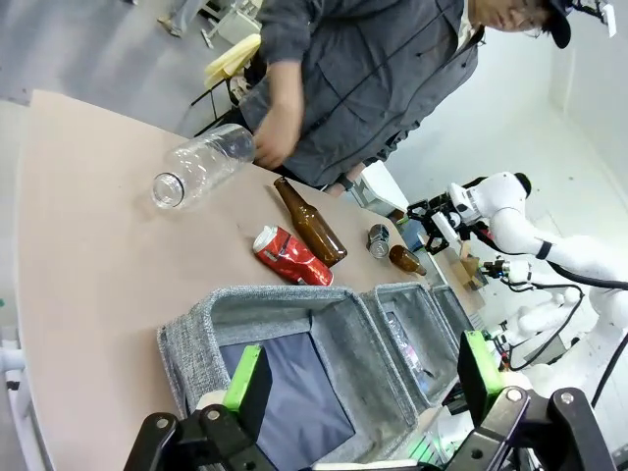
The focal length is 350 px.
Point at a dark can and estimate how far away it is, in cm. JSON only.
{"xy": [378, 245], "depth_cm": 92.6}
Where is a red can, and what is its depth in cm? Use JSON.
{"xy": [278, 247], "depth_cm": 49.8}
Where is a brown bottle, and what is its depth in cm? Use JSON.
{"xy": [317, 235], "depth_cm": 62.3}
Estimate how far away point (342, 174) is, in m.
0.93
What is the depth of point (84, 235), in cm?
29.6
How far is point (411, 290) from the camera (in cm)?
76.3
